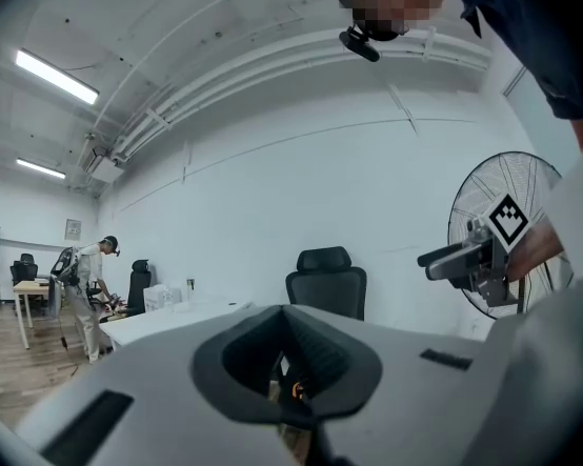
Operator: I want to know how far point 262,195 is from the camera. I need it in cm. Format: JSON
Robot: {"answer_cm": 129.2}
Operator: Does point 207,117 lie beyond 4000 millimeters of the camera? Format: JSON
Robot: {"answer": false}
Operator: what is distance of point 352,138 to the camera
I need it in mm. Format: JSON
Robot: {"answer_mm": 1158}
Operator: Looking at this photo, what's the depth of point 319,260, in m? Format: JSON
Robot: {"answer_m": 1.045}
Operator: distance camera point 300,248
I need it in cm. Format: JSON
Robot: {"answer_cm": 116.9}
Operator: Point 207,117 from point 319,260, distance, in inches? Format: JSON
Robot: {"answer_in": 86.8}
